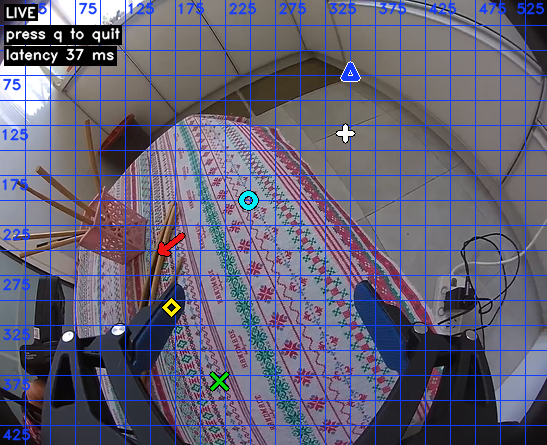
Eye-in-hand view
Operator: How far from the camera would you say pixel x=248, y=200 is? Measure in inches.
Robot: Roughly 9.8 inches.
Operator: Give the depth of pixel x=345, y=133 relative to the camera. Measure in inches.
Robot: Roughly 22.9 inches.
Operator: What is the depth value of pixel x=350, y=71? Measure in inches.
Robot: Roughly 27.1 inches.
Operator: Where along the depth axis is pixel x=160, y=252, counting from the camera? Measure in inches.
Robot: Roughly 10.5 inches.
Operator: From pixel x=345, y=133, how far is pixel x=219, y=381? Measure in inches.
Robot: Roughly 26.4 inches.
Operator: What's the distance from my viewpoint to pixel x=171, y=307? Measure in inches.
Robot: Roughly 3.5 inches.
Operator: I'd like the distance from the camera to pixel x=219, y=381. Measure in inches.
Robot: Roughly 6.5 inches.
